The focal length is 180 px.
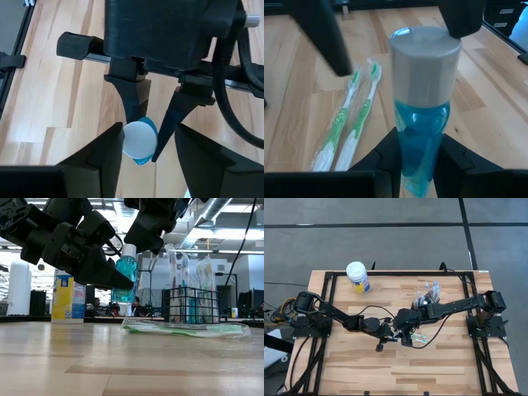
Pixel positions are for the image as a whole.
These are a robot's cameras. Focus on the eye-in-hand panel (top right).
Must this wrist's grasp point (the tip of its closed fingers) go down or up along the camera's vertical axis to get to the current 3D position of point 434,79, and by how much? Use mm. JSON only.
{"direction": "up", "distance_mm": 26}

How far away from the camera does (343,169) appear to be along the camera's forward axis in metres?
0.159

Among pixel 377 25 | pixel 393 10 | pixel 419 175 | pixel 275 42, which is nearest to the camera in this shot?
pixel 419 175

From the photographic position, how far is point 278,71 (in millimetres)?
271

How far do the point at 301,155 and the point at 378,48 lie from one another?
0.726ft

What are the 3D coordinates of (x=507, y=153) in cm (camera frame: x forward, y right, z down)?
(18.2, 11.7, 5.7)

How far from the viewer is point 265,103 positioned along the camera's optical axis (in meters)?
0.215

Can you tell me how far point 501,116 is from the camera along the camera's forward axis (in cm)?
21.7

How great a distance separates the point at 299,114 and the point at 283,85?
67mm

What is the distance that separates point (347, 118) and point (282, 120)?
7.6 centimetres

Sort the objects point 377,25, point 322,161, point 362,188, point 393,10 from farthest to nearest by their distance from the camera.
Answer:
point 393,10
point 377,25
point 322,161
point 362,188

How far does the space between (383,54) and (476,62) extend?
0.530 ft

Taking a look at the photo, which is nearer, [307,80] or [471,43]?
[307,80]

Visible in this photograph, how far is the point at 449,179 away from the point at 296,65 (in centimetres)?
29.2

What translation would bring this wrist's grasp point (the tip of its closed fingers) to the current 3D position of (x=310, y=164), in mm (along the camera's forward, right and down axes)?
(62, -94, 43)

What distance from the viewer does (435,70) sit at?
0.048 metres

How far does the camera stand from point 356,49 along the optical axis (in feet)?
1.052

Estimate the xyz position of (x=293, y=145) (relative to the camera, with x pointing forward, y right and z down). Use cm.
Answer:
(18.5, -10.6, 4.8)

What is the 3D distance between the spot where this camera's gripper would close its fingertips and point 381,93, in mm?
138

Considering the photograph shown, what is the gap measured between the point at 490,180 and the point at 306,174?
0.042 metres

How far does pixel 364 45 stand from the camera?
0.331 metres

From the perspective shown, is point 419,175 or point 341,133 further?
point 341,133

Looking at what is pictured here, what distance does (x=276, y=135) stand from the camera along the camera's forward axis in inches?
7.59

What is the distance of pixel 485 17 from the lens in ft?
1.754

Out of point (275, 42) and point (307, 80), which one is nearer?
point (307, 80)

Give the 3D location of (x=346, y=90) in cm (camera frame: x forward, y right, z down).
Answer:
(24.4, -6.7, -1.2)

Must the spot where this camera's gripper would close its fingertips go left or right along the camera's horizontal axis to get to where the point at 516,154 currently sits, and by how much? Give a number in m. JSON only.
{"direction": "right", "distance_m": 0.114}
